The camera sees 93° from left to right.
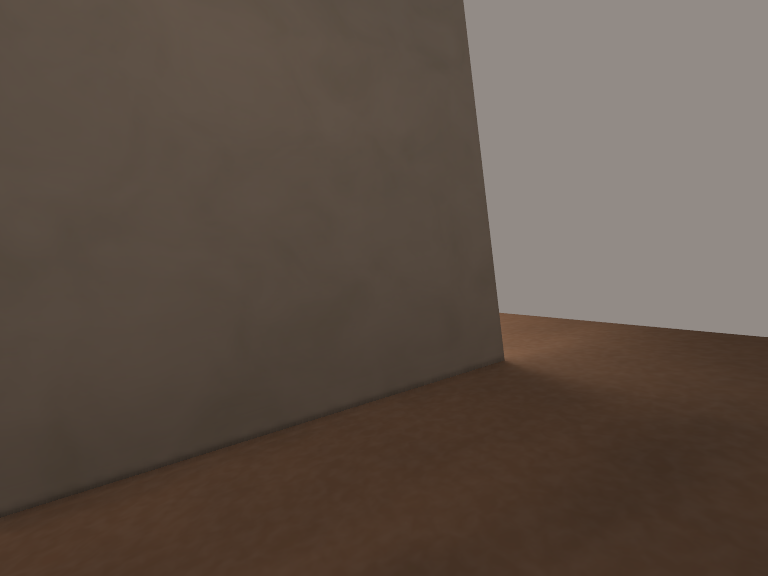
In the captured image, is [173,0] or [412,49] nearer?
[173,0]

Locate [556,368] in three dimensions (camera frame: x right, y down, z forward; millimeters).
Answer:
(885, 413, 1880)

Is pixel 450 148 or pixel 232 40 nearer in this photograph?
pixel 232 40

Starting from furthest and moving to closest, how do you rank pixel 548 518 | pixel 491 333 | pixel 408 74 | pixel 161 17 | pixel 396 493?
pixel 491 333 > pixel 408 74 > pixel 161 17 > pixel 396 493 > pixel 548 518

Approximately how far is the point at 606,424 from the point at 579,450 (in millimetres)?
212

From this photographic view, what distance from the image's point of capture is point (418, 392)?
180.7 cm

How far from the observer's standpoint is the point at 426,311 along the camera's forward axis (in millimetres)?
1900

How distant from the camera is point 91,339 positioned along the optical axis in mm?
1301

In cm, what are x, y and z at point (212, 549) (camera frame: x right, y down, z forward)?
(-43.2, 65.9, 92.3)

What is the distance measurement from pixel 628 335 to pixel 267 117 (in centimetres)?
238.3

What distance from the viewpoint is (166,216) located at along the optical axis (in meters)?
1.399

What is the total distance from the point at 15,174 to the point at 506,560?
181.3cm

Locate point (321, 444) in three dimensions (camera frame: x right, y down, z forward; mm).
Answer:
(-239, 600, 1403)

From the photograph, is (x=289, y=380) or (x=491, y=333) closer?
(x=289, y=380)

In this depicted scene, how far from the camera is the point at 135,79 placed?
1.354 metres

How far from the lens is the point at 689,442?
1.098 meters

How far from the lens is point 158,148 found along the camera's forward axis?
4.549 feet

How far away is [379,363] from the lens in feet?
5.860

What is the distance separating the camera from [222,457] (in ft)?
4.617

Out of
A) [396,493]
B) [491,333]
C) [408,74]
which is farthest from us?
[491,333]

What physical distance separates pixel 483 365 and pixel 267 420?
117.8 centimetres

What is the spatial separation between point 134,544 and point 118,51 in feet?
5.296

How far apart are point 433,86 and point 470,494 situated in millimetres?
1857
